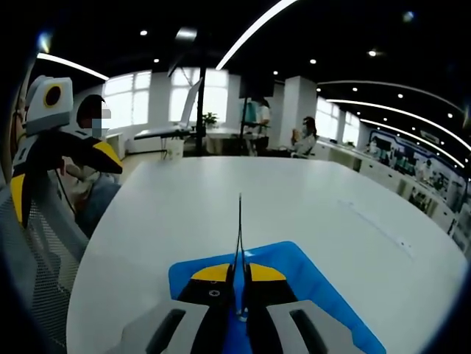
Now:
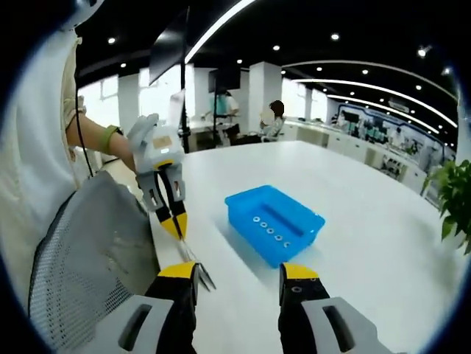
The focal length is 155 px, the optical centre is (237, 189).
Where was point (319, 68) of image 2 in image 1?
[354, 89]
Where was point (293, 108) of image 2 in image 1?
[325, 129]
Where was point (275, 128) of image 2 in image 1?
[307, 146]
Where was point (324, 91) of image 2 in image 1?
[358, 114]
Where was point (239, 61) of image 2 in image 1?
[275, 72]
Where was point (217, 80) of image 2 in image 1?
[247, 86]
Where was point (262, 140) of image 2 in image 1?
[291, 156]
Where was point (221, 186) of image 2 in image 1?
[211, 214]
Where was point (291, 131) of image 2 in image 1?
[323, 152]
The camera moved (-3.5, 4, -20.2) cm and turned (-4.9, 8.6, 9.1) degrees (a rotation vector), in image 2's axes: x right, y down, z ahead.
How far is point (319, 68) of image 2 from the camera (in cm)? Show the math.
Match in image 1: (354, 89)
Lens distortion: too large to triangulate
Estimated depth ≈ 308.5 cm
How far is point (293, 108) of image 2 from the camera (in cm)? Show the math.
Match in image 1: (325, 129)
Lens distortion: too large to triangulate
Estimated depth ≈ 507.2 cm
